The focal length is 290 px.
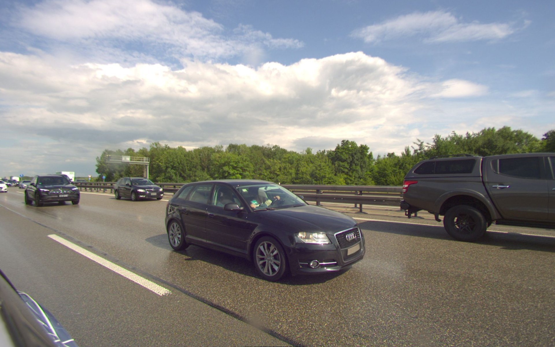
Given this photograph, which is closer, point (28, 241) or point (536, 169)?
point (536, 169)

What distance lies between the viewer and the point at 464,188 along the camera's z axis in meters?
6.24

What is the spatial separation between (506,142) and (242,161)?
1920 inches

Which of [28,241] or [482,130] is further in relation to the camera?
[482,130]

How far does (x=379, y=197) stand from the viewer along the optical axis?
34.0ft

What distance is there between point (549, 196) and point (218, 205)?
6.07 meters

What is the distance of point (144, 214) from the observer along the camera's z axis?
1150 cm

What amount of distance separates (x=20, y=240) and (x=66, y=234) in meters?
0.98

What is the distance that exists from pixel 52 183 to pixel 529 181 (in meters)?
23.0

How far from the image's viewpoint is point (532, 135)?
180ft

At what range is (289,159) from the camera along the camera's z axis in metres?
70.2

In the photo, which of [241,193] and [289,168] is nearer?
[241,193]

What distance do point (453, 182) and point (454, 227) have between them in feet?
3.16

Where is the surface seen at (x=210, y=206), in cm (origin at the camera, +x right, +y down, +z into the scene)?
(-107, 55, 486)

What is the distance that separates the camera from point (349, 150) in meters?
66.3

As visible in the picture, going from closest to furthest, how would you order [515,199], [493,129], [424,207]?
[515,199], [424,207], [493,129]

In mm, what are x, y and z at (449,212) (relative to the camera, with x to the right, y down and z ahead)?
(3929, 864, 6434)

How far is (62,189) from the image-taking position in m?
15.9

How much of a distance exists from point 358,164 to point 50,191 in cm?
5672

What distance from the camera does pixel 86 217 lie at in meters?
11.0

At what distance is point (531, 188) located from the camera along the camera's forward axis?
18.1 feet

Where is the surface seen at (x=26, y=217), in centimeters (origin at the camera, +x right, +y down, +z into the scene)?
(-987, 172, 1153)

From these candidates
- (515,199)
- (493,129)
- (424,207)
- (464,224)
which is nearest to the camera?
(515,199)
